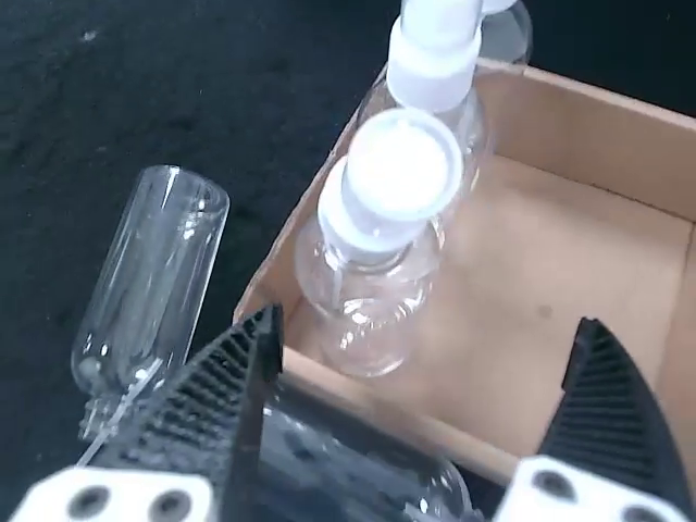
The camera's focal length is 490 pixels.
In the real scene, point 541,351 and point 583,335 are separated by 109 millimeters, point to point.
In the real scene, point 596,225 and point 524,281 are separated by 47 millimeters, point to point.
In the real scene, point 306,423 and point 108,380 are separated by 81 millimeters, point to point.
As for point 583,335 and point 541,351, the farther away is point 541,351.
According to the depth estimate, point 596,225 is 238 millimeters from the camera.
